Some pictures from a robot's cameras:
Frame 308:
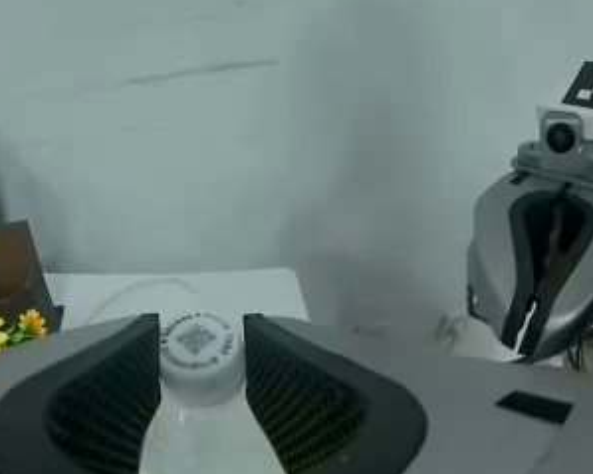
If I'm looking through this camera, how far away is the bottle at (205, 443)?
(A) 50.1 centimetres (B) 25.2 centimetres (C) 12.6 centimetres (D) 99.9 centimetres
(B)
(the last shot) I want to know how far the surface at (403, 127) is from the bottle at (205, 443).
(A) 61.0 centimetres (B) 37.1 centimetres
(A)
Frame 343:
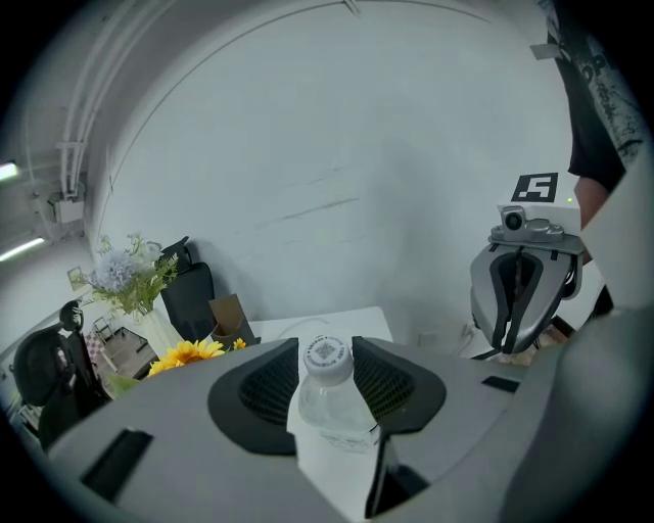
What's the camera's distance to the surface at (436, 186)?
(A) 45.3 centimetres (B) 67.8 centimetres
(A)
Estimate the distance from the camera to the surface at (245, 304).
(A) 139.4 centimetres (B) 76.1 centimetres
(B)
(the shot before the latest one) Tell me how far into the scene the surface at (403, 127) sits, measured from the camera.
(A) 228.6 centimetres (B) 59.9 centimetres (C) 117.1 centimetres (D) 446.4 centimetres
(B)
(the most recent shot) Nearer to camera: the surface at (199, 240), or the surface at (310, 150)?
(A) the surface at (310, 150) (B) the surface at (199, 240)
(A)
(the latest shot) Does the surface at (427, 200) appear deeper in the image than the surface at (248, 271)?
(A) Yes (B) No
(B)
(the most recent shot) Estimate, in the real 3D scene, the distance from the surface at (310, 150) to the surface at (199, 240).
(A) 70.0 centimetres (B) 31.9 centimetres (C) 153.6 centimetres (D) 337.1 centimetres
(A)
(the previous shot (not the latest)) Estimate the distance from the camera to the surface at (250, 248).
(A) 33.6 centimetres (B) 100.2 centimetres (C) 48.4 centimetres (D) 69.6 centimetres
(D)
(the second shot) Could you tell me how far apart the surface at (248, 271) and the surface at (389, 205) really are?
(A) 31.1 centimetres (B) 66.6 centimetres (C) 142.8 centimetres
(B)
